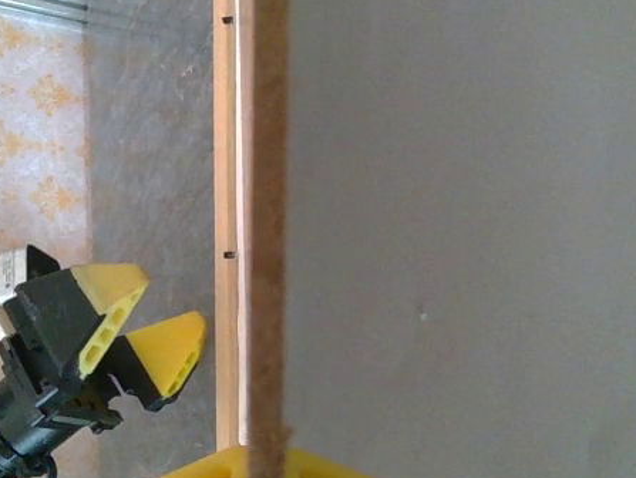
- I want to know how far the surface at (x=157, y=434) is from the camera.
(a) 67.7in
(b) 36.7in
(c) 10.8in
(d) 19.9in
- d
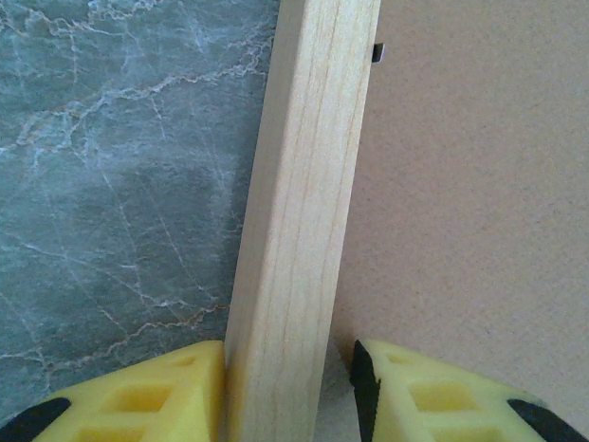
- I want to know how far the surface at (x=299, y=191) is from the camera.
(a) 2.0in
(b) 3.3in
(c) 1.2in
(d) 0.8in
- b
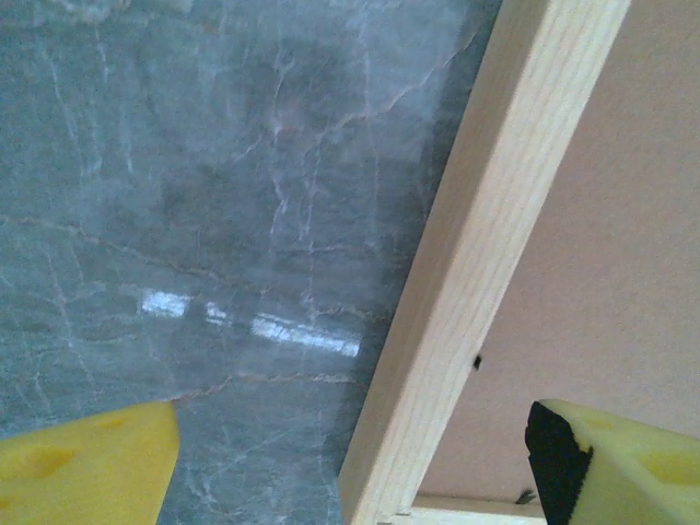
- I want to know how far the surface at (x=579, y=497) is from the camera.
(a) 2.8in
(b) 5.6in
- a
